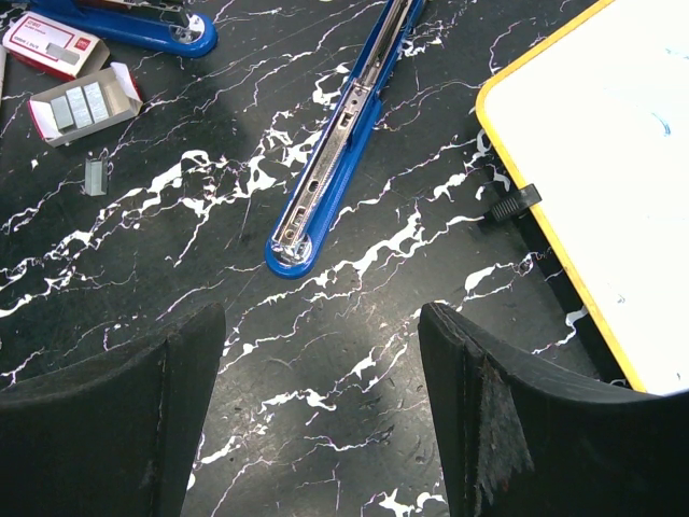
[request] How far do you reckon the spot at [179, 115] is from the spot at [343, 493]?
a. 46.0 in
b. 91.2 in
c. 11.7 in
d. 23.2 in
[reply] c
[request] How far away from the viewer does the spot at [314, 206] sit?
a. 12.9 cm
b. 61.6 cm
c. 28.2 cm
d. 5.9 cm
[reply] c
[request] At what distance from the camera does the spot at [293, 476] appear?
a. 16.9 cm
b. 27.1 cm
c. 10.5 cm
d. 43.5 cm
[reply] b
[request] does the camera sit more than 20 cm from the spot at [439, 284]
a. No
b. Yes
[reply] b
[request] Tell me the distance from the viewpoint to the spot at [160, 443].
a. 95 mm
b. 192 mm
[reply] a
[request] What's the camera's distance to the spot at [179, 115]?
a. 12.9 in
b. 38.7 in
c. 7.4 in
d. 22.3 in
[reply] a
